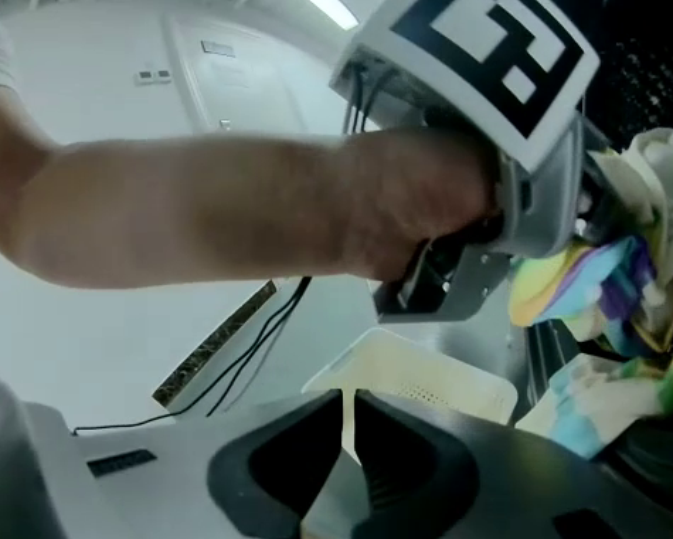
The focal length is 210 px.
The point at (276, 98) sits 1619 millimetres from the camera.
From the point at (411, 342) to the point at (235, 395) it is 696 millimetres.
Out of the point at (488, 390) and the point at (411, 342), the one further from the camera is the point at (411, 342).
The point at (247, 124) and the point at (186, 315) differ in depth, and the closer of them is the point at (186, 315).
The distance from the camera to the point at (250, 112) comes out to 1368 millimetres.
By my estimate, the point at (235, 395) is 710 millimetres from the camera.
